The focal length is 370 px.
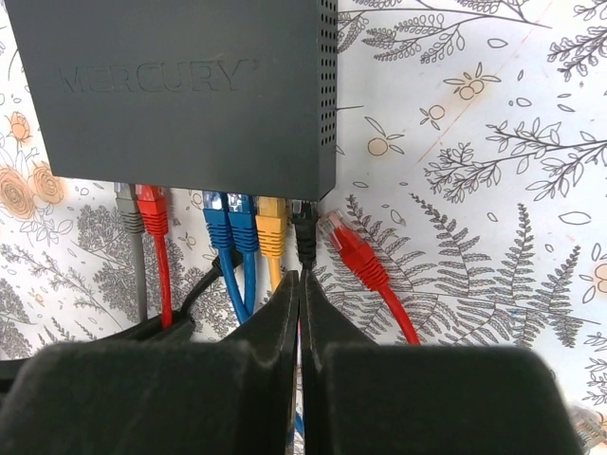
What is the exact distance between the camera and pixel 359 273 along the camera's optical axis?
17.7cm

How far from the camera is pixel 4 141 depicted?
251mm

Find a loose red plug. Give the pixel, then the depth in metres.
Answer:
(356, 248), 0.174 metres

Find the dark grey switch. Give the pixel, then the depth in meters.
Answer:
[190,90], 0.156 meters

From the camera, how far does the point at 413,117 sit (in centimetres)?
15.3

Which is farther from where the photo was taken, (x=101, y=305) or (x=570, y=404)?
(x=101, y=305)

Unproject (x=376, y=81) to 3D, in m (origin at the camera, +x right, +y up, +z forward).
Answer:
(0.030, 0.062, 0.153)

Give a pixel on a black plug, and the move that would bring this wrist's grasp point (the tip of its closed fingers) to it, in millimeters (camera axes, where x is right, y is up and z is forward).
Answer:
(303, 232), offset (1, 19, 29)

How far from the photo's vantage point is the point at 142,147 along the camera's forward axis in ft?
0.58

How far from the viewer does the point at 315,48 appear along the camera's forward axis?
13.3cm

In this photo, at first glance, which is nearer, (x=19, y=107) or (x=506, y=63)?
(x=506, y=63)

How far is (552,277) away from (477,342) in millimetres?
47

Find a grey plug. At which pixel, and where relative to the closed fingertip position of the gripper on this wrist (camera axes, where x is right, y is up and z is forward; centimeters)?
(126, 209), offset (-9.8, 3.2, 5.8)

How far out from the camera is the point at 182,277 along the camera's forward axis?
237 millimetres

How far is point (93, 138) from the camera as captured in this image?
0.18 meters

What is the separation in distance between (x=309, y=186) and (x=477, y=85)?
0.245 feet

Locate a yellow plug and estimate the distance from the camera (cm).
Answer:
(272,226), 17.8 cm

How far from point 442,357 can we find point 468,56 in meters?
0.14

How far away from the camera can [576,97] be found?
0.430ft

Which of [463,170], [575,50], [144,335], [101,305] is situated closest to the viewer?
[575,50]

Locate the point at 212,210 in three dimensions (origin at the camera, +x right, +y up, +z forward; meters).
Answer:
(-0.045, 0.010, 0.186)

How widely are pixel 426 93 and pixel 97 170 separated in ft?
0.54
